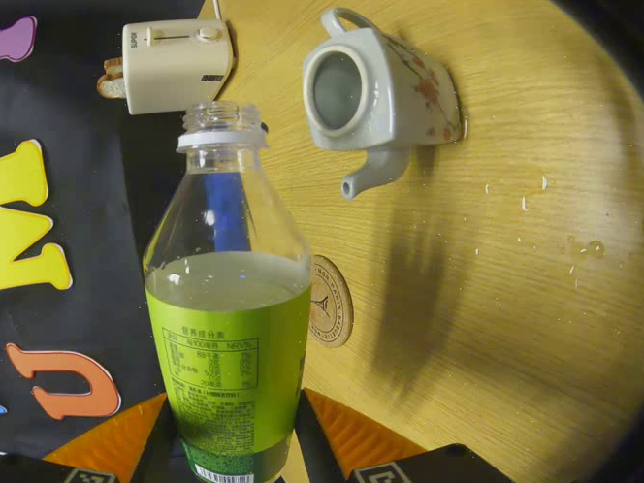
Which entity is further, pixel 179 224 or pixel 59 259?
pixel 59 259

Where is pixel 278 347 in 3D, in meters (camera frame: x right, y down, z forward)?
(-0.012, 0.038, 0.090)

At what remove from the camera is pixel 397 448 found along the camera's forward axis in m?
0.083

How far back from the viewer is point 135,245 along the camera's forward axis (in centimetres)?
48.6

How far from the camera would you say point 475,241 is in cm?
18.1

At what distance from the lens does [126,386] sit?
0.518 m

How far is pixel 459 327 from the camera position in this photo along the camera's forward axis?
0.196 metres

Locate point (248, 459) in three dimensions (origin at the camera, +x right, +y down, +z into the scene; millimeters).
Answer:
(-22, 101, 94)

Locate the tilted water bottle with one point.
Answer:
(228, 321)

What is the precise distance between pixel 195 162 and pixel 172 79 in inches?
12.76

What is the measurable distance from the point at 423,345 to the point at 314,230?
7.08 inches

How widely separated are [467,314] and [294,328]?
0.148m

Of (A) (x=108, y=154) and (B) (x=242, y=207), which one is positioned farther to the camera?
(A) (x=108, y=154)

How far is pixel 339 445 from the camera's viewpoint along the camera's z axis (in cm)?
8.6

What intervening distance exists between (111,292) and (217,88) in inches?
18.21

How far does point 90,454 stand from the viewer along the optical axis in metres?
0.054

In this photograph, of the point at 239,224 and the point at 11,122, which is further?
the point at 11,122

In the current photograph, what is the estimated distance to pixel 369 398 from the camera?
0.966 ft
